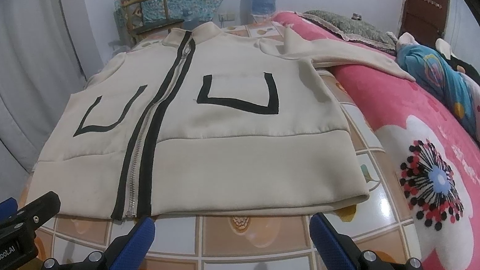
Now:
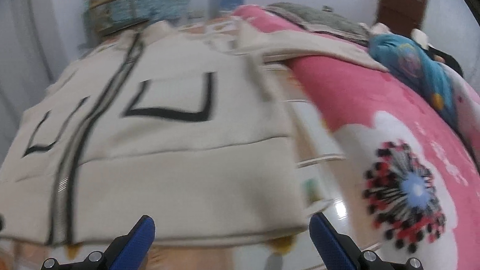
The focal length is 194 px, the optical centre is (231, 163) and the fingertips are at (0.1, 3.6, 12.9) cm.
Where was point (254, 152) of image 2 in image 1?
[321, 141]
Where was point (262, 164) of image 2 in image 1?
[329, 150]
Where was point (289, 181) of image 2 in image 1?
[351, 163]
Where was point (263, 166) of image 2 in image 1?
[329, 152]
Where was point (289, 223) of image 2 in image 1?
[354, 195]
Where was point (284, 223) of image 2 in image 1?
[350, 195]
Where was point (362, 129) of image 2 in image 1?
[397, 129]
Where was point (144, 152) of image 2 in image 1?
[223, 135]
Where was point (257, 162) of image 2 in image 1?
[324, 148]
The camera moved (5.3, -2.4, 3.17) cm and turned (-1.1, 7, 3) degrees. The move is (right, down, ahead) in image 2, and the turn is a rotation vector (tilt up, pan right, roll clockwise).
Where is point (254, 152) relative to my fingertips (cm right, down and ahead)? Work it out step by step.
Match in image 1: (321, 141)
Lens distortion: too large to triangulate
Estimated depth ≈ 17.8 cm
Right of the camera = (x - centre x) × depth / focal length = (254 - 231) × 17.8 / 194 = 2.1 cm
Down from the camera = (y - centre y) × depth / focal length = (152 - 163) × 17.8 / 194 = -1.0 cm
Offset = (right, down, depth) - fingertips = (2.1, -1.0, 17.8) - (0.1, 3.6, 12.9) = (2.0, -4.6, 4.9) cm
Would the fingertips close on that exact spot? no
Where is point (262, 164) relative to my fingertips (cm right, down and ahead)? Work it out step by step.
Match in image 1: (329, 150)
Lens distortion: too large to triangulate
Estimated depth ≈ 17.0 cm
Right of the camera = (x - centre x) × depth / focal length = (262 - 231) × 17.0 / 194 = 2.7 cm
Down from the camera = (y - centre y) × depth / focal length = (164 - 163) × 17.0 / 194 = 0.1 cm
Offset = (right, down, depth) - fingertips = (2.7, 0.1, 17.0) - (0.1, 3.6, 12.9) = (2.6, -3.5, 4.1) cm
Would the fingertips close on that exact spot? no
